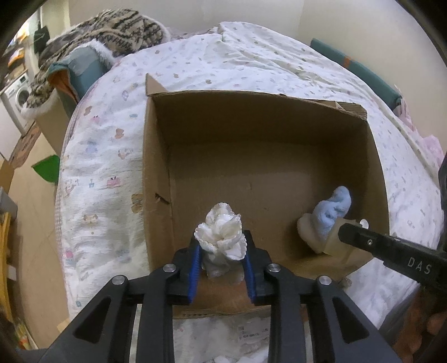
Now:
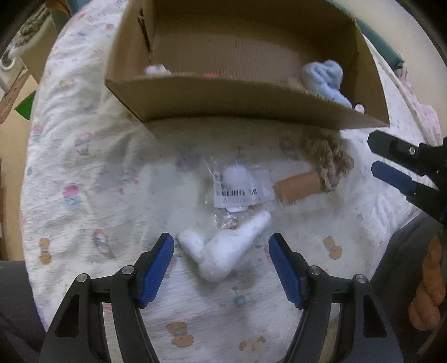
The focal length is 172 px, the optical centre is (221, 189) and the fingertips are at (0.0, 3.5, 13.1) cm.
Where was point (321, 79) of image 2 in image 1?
[330, 222]
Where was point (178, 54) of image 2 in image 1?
[197, 205]
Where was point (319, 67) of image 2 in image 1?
[329, 209]
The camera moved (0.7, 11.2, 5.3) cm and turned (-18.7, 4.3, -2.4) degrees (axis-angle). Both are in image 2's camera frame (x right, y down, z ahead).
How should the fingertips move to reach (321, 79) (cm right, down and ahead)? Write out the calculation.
In image 1: (330, 222)
Lens distortion: too large to triangulate
Estimated depth ~ 14.3 cm
Right of the camera ~ 11.6 cm
Down from the camera ~ -12.7 cm
Offset = (right, down, depth) - fingertips = (11.6, -12.7, 14.3) - (0.0, 3.5, 13.1) = (11.6, -16.2, 1.2) cm
Between the fingers? no
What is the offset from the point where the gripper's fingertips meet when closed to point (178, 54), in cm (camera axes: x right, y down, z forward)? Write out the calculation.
In image 1: (197, 205)
Lens distortion: too large to triangulate
Estimated depth ~ 15.2 cm
Right of the camera ~ -5.0 cm
Down from the camera ~ -16.1 cm
Offset = (right, down, depth) - fingertips = (-5.0, -16.1, 15.2) - (0.0, 3.5, 13.1) = (-5.0, -19.6, 2.1) cm
Between the fingers? no
